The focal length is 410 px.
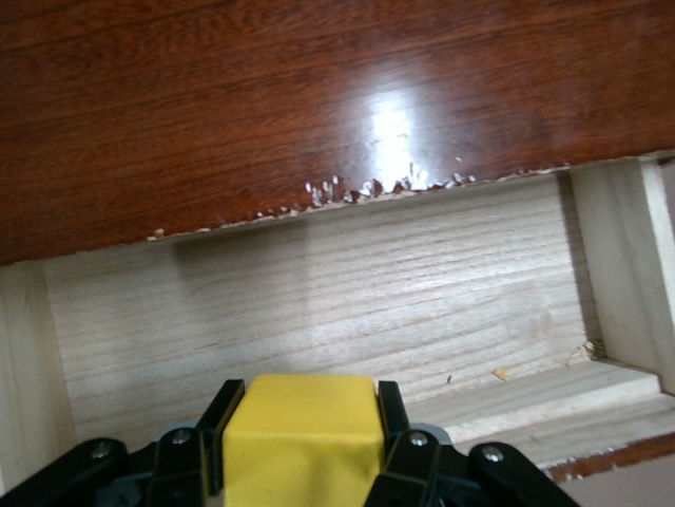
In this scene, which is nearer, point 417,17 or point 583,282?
point 417,17

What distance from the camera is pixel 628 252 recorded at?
0.212m

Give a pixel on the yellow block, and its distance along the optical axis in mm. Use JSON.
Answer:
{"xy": [303, 438], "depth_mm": 124}

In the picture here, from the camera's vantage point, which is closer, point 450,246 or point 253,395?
point 253,395

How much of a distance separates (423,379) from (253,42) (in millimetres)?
189

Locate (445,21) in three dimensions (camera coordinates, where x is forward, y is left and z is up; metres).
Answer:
(0.150, -0.039, 0.087)

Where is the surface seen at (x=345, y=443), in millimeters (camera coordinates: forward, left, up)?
(124, -2, -57)

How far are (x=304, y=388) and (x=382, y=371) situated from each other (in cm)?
8.2

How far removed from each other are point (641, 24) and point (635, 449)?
172 mm

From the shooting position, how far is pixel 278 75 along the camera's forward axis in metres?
0.146

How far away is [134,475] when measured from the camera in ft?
0.349

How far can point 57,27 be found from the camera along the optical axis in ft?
0.464

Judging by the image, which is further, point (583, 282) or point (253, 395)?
point (583, 282)

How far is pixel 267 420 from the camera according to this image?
133 mm

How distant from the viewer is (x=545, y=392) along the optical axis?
21.3cm

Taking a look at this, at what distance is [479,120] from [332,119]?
0.054 m

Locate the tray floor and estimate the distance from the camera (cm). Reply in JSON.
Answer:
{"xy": [348, 306], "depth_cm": 23.0}

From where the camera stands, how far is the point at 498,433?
19.8 cm

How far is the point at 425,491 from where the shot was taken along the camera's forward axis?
8.8 centimetres
